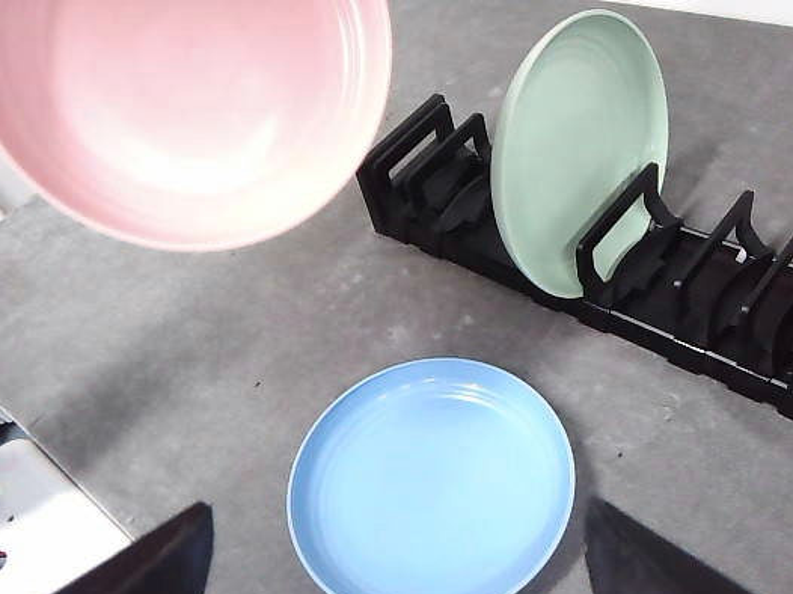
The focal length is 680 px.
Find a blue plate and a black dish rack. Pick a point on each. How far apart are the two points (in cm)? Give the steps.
Blue plate: pixel (433, 484), depth ≈ 47.7 cm
Black dish rack: pixel (658, 288), depth ≈ 52.2 cm
Difference in the image plane ≈ 22.5 cm
Depth difference = 52.2 − 47.7 = 4.5 cm
Total distance = √(difference in the image plane² + depth difference²) = √(22.5² + 4.5²) = 22.9 cm
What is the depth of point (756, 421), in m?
0.458
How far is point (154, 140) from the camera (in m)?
0.362
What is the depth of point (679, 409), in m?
0.476
